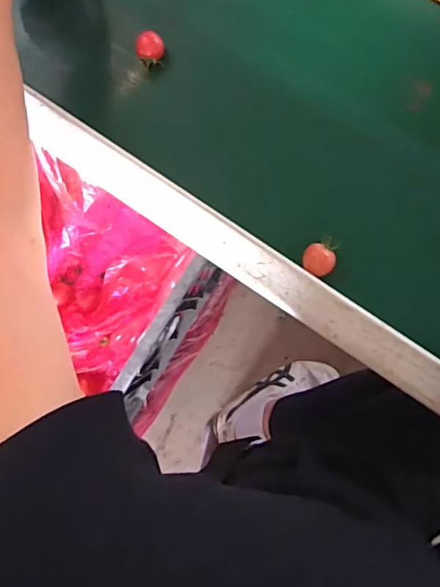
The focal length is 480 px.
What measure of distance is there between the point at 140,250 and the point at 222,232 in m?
0.316

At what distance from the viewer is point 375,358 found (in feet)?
1.220

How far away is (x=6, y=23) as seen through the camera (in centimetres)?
33.8

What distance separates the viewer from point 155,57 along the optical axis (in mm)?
429

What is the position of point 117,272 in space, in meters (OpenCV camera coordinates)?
(-0.140, -0.042, 0.701)

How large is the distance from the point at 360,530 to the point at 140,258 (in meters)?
0.448

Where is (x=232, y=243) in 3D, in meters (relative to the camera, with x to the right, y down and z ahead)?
(0.011, -0.045, 0.382)

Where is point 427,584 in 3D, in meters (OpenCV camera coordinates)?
(0.124, 0.161, 0.318)

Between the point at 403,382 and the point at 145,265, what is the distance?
410 millimetres

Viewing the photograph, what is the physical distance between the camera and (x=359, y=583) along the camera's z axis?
1.055 ft

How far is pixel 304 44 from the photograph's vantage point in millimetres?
449

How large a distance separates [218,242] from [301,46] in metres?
0.240

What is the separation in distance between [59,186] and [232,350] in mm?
487

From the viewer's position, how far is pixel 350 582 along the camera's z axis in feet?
1.053

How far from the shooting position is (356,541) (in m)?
0.327

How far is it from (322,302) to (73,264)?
455 mm

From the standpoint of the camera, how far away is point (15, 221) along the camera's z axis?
310mm

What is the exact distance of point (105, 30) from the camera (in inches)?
19.29
